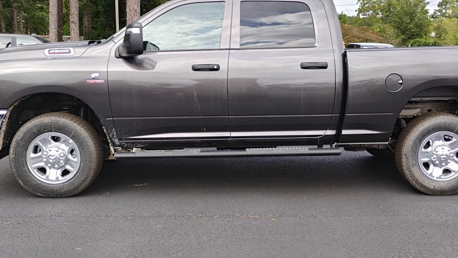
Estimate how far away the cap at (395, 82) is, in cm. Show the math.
Endpoints: (394, 73), (394, 91)
Actual size ≈ 18.0 cm
Apparent size = 91 − 73 = 18 px
Focal length ≈ 500 px
Depth = focal length × actual size ÷ apparent size = 500 × 18.0 ÷ 18 = 500.0 cm
